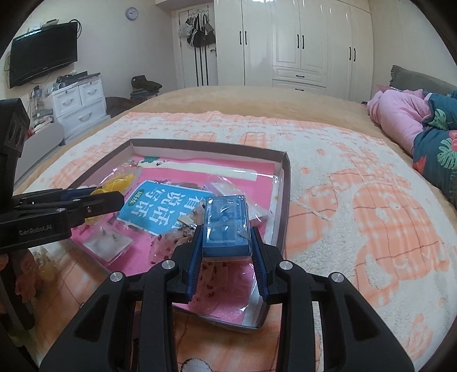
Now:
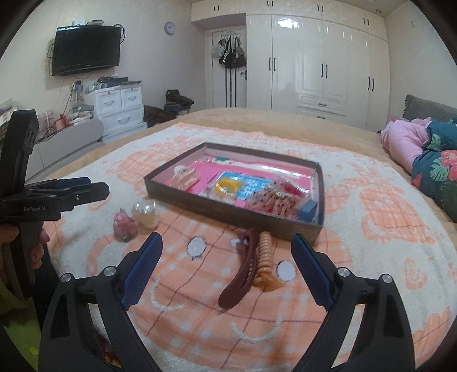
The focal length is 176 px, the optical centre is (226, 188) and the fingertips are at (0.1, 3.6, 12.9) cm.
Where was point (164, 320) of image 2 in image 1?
out of view
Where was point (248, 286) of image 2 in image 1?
out of view
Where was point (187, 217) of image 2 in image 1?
[81, 268]
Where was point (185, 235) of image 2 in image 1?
[75, 297]
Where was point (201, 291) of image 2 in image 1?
out of view
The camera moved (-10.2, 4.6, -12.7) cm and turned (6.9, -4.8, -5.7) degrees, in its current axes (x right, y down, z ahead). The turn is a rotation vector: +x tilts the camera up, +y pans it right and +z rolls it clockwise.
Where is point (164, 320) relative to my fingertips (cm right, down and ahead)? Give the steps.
Match in image 1: out of view, so can't triangulate
Estimated depth ~ 12.3 cm
Right of the camera ~ -5.9 cm
Down from the camera ~ 12.4 cm
Offset = (right, down, depth) - fingertips = (-5.9, 12.4, 12.3) - (0.1, 3.6, 12.9) = (-6.0, 8.8, -0.6) cm
Between the fingers? no
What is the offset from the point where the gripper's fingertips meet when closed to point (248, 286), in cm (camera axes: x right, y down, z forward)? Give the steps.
Match in image 1: out of view, so can't triangulate
Estimated depth ~ 15.5 cm
Right of the camera ~ 2.2 cm
Down from the camera ~ 9.7 cm
Offset = (right, down, depth) - fingertips = (2.2, 9.7, 15.5) - (0.1, 3.6, 12.9) = (2.1, 6.1, 2.6) cm
Between the fingers? no
